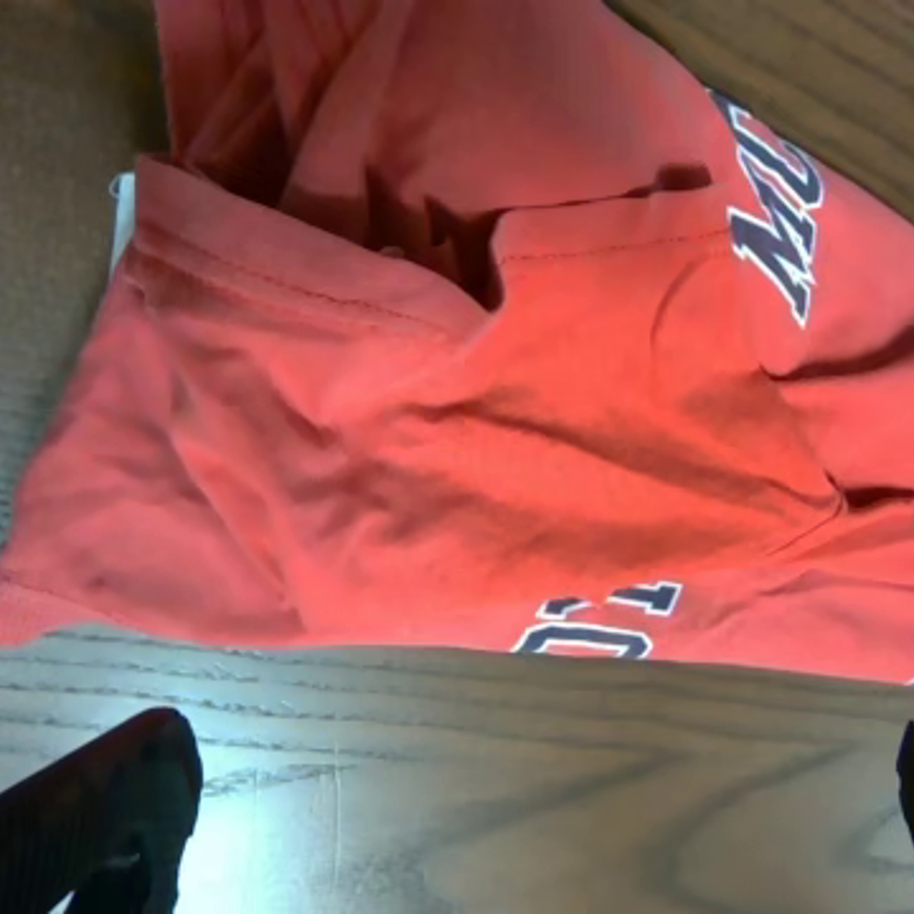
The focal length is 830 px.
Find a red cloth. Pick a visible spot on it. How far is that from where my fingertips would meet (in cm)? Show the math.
Where the fingertips would meet: pixel (546, 753), depth ≈ 9.5 cm
Red cloth: pixel (542, 382), depth ≈ 22.5 cm
Ahead = object depth − fingertip depth = 22.5 − 9.5 = 13.0 cm
Right of the fingertips ≈ -0.3 cm
Down from the fingertips ≈ -5.5 cm
Distance = √(ahead² + right² + down²) = √(13.0² + (-0.3)² + (-5.5)²) = 14.1 cm
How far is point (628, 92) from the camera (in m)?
0.215
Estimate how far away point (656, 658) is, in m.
0.281
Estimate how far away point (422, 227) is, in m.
0.205
